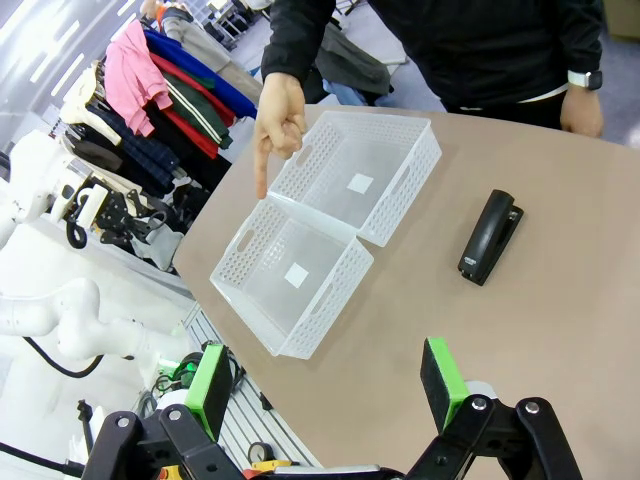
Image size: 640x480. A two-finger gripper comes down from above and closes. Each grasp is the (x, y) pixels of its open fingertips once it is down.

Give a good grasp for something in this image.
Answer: [[469, 232], [513, 245]]

